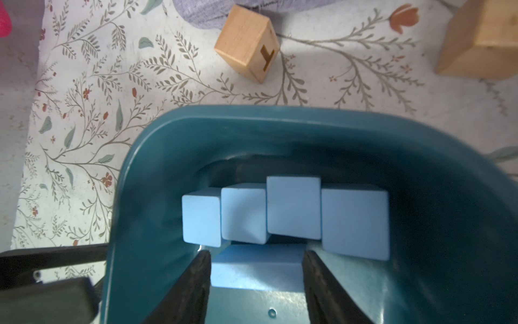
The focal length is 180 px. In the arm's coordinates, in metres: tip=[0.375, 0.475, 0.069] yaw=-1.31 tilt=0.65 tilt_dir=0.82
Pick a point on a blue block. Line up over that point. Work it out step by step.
Blue block: at (256, 270)
Where the gripper would land: (266, 252)
Gap right in the picture ≈ -0.005 m
Gap up in the picture ≈ -0.008 m
Picture right, in the arm's axes = (cos(yaw), sin(yaw)) = (cos(-1.31), sin(-1.31)) = (0.258, -0.966)
Picture up, in the arm's axes = (-sin(yaw), cos(yaw)) = (0.966, 0.258)
Move = gap right × picture right + gap up × picture up = -0.005 × (0.258, -0.966) + (-0.008) × (0.966, 0.258) = (-0.009, 0.003) m
Target = tip + move = (0.375, 0.475) + (-0.009, 0.003) = (0.366, 0.478) m
Distance to move = √((-0.009)² + 0.003²) = 0.009 m
Lined up before moving (within 0.02 m)? 0.009 < 0.02, so yes
